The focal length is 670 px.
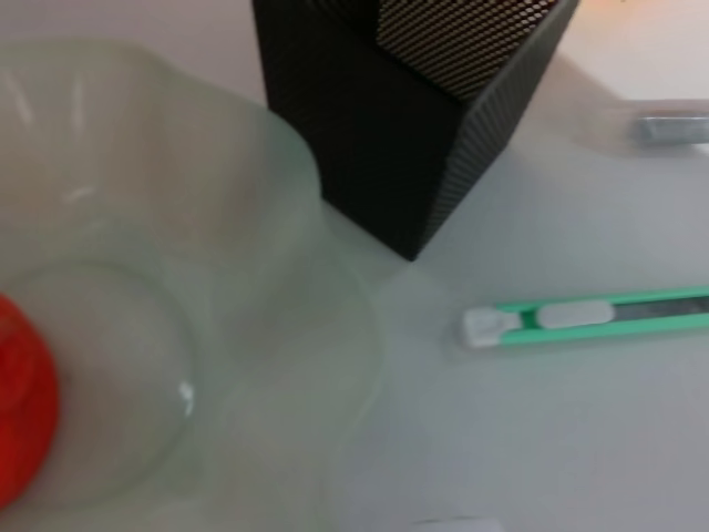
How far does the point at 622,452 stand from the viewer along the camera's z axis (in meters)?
0.25

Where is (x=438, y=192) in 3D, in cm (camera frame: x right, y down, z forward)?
(2.9, -2.5, 21.5)

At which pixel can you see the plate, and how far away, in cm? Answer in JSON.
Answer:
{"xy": [223, 223], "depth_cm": 25.1}

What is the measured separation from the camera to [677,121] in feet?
0.94

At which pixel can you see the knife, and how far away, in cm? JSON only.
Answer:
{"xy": [587, 315], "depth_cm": 25.2}

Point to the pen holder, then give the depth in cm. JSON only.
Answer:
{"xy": [411, 100], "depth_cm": 18.5}

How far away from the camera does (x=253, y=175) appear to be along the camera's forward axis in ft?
0.78

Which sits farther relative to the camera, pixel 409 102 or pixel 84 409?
pixel 84 409

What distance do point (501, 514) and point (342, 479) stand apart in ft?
0.19

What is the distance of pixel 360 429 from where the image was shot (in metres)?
0.25

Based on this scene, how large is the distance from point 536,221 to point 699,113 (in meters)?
0.09

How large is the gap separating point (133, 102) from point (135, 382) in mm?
101

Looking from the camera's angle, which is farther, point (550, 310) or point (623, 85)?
point (623, 85)

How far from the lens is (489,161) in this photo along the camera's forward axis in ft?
0.88

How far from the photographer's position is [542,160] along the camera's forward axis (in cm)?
28.9

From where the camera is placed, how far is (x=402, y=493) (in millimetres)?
239

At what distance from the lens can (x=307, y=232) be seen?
0.23 m

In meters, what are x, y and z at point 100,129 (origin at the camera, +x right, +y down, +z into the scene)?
(-0.090, -0.051, 0.247)

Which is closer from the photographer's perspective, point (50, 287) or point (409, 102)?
point (409, 102)

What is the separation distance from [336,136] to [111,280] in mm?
105
